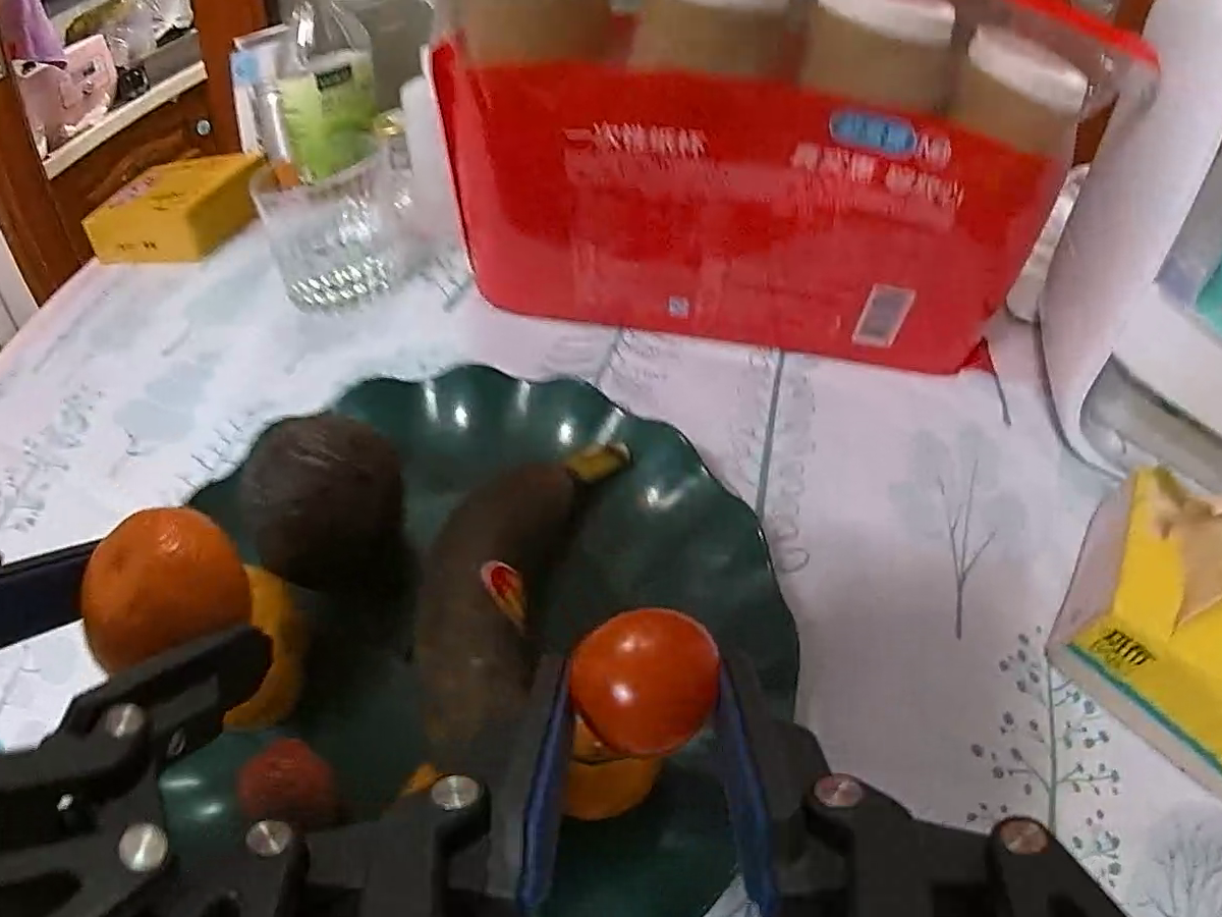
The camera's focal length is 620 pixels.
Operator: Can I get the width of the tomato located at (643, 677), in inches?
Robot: 1.1 inches
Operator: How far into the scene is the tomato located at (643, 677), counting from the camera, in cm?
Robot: 10.6 centimeters
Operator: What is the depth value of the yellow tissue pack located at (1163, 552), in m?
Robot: 0.181 meters
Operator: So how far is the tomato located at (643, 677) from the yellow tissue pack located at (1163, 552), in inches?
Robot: 8.6 inches
